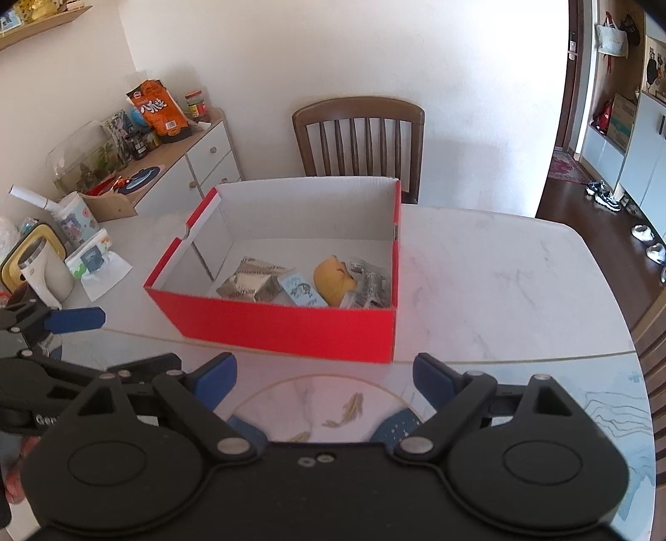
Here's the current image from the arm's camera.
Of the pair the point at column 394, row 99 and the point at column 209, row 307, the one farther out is the point at column 394, row 99.
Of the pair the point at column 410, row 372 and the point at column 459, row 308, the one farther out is the point at column 459, row 308.
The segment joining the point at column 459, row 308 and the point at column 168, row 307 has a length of 340 mm.
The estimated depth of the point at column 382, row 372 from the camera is 310 mm.
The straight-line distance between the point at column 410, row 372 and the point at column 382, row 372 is 29 mm.
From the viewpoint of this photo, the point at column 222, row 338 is 331 mm away.
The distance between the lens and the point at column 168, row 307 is 301 mm.
